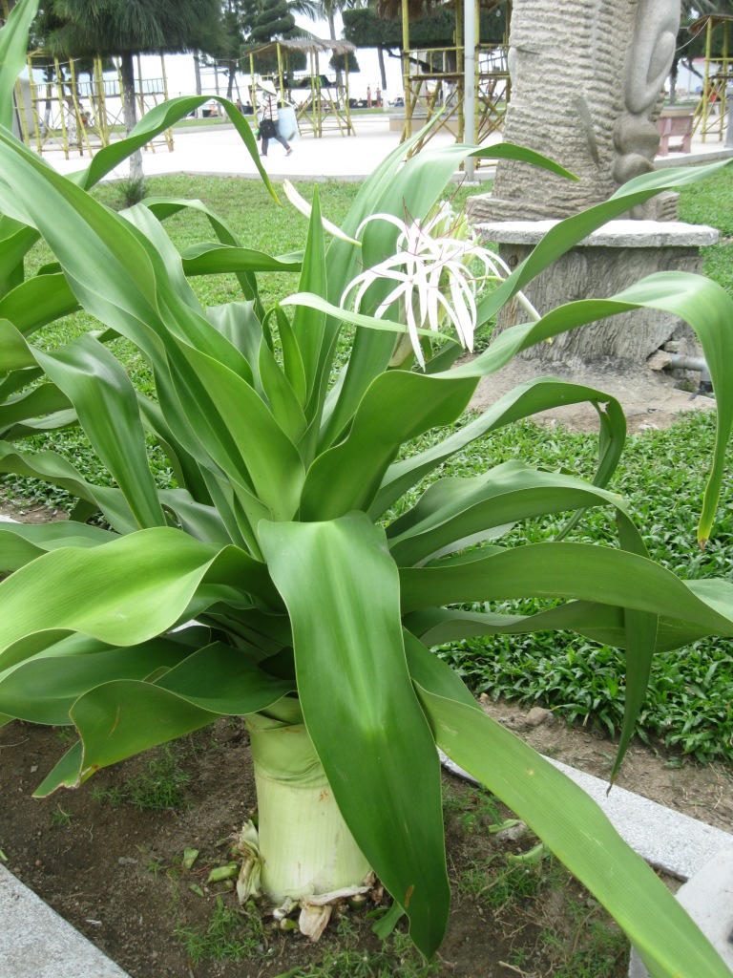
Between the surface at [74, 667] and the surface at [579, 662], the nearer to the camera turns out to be the surface at [74, 667].
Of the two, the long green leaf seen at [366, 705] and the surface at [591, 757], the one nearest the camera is the long green leaf seen at [366, 705].
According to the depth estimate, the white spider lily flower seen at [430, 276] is 6 feet from the camera.
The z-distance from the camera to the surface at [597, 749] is 8 feet.
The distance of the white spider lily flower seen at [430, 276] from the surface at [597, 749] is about 3 feet.
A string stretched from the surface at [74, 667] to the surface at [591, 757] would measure 3 feet.
